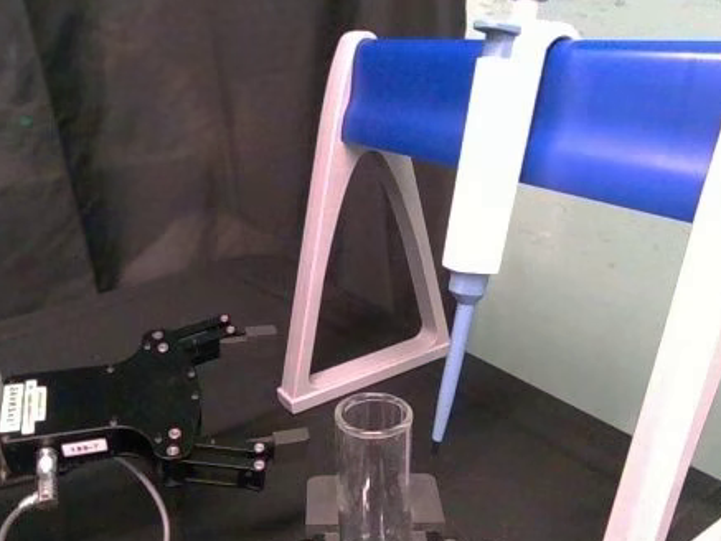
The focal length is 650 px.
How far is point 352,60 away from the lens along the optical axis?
0.441 meters

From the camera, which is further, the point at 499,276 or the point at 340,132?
the point at 499,276

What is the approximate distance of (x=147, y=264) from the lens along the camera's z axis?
0.764m

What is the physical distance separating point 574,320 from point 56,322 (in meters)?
0.624

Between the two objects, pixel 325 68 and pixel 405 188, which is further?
pixel 325 68

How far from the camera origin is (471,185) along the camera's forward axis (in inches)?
12.35

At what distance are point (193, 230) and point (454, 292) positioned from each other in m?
0.519

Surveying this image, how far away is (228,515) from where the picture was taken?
1.320 feet

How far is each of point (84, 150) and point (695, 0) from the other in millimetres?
621

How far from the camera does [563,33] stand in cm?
31.0

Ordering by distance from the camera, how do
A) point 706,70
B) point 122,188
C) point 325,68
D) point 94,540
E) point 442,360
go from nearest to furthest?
point 706,70
point 94,540
point 442,360
point 122,188
point 325,68

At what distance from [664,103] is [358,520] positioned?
21.6 cm

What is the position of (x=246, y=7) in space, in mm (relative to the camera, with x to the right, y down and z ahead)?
(-126, -290, 715)

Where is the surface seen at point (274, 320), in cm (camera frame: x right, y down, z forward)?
(-8.8, 5.1, 65.8)

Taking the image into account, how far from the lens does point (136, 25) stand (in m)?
0.668

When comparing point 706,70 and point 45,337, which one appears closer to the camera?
point 706,70

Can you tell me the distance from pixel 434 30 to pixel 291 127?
0.673 ft

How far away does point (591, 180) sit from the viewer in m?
0.297

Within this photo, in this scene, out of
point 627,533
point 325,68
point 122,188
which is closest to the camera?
point 627,533

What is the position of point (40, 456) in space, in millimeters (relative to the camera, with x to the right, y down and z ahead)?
(-153, 89, 299)

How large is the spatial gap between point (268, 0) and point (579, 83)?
0.514 meters

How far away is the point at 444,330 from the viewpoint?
22.92 inches

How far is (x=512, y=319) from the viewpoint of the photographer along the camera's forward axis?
93.5cm
